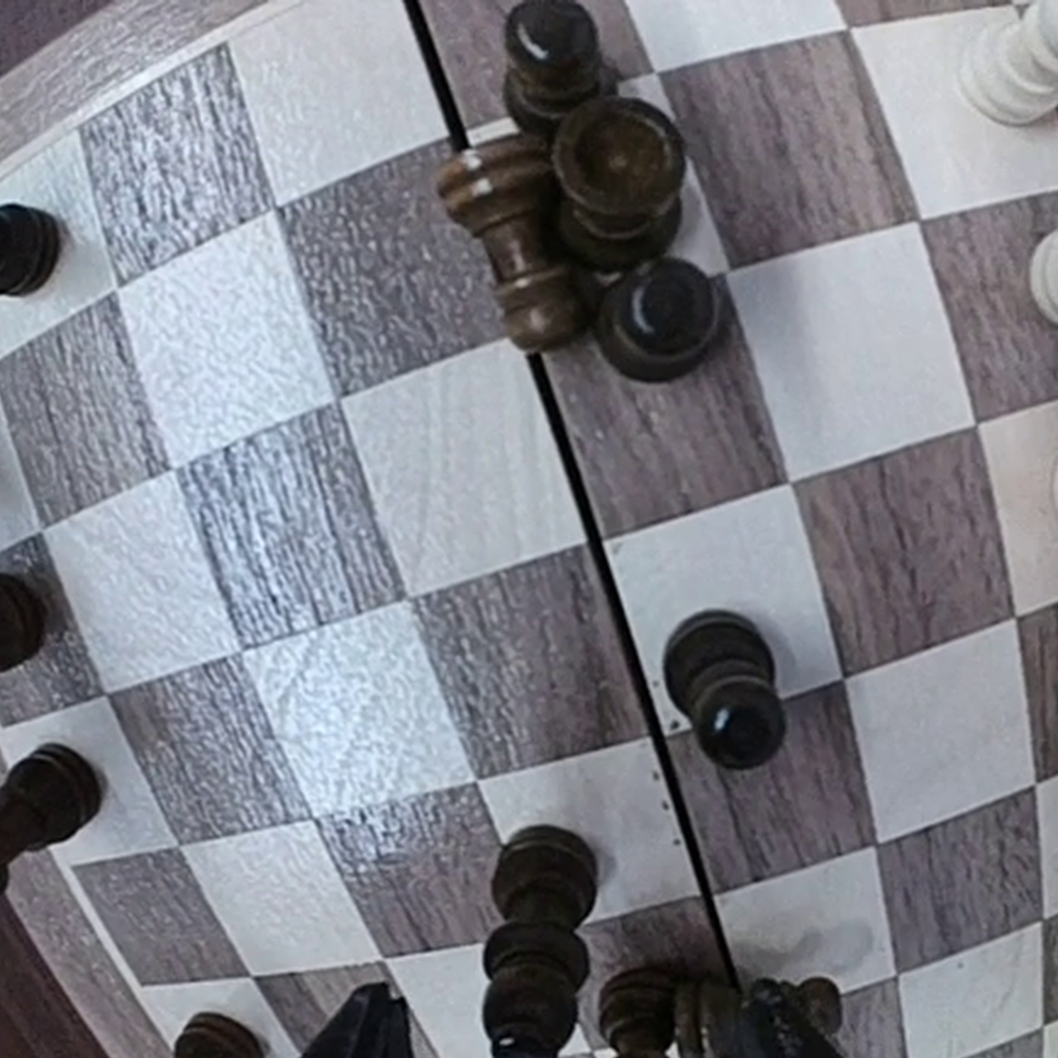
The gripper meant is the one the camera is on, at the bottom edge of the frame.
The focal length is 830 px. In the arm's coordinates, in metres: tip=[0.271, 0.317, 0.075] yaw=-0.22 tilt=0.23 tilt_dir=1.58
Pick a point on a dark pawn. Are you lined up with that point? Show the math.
Dark pawn: at (727, 688)
Spot straight below the gripper: (567, 1019)
Offset right in the image ~ 0.019 m
Offset up in the image ~ 0.040 m
Image right, in the arm's axes = (cos(yaw), sin(yaw)) = (cos(-0.22), sin(-0.22)) = (0.976, -0.218)
Image up, in the arm's axes = (-sin(yaw), cos(yaw)) = (0.218, 0.976)
Move = offset right * image right + offset up * image up = 0.019 * (0.976, -0.218) + 0.040 * (0.218, 0.976) = (0.027, 0.035) m
Goal = tip + move = (0.271, 0.317) + (0.027, 0.035) = (0.298, 0.352) m
Distance to move = sqrt(0.027**2 + 0.035**2) = 0.044 m
Lined up (within 0.02 m)? 0.044 >= 0.02, so no
